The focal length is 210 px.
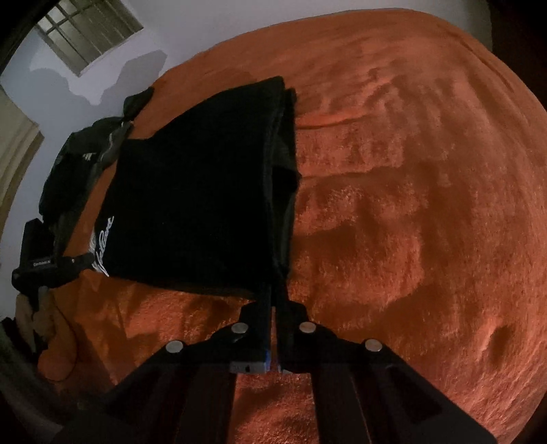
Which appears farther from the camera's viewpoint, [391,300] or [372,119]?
[372,119]

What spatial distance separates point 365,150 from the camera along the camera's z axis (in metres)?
0.166

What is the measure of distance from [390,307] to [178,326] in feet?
0.538

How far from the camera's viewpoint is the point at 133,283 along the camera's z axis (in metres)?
0.200

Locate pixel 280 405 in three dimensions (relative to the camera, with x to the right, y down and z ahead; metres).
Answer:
(0.005, 0.115, 0.103)

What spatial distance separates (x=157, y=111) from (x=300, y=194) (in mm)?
585

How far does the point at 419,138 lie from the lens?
14.9 centimetres

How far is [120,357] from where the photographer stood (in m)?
0.165

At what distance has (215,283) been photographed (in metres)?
0.143

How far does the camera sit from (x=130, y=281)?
20.4 centimetres

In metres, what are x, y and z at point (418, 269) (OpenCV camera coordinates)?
(0.094, 0.025, 0.111)

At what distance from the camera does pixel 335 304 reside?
0.123 meters

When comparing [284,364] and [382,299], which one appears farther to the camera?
[382,299]

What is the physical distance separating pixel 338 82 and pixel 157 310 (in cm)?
34.7

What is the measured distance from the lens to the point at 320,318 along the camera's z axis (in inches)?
4.82

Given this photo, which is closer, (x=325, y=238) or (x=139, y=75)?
(x=325, y=238)

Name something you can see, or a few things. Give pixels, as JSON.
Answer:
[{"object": "barred window", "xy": [85, 38]}]

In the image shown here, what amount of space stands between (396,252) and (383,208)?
3.5cm
